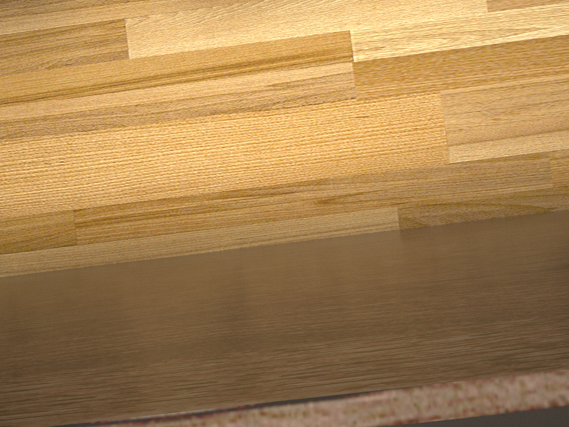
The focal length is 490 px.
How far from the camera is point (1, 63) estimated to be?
1278 millimetres

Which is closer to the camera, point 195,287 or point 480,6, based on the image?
point 195,287

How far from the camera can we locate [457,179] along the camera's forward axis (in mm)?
1241

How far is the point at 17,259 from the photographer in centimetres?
127

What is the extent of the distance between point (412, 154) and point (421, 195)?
0.35 feet

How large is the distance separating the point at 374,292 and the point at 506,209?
85cm

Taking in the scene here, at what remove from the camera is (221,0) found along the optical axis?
49.7 inches

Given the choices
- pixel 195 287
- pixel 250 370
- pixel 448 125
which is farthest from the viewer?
pixel 448 125

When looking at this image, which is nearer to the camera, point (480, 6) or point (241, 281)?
point (241, 281)

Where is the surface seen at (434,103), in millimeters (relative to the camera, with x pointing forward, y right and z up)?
(1244, 378, 225)

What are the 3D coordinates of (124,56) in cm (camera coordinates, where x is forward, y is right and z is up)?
(127, -41, 35)

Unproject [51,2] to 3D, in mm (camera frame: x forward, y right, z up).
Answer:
(1275, -604, 493)

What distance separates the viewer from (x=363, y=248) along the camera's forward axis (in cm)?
93

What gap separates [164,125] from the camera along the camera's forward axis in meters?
1.26

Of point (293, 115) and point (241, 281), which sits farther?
point (293, 115)

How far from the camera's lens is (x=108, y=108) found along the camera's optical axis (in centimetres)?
127

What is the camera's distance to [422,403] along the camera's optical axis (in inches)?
10.6

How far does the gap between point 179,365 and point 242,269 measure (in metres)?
0.49

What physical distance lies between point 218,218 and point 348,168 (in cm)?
35

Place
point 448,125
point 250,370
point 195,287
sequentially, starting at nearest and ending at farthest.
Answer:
point 250,370, point 195,287, point 448,125

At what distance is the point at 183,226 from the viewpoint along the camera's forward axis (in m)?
1.26

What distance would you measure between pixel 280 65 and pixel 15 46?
688mm

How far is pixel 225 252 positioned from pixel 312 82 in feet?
1.57
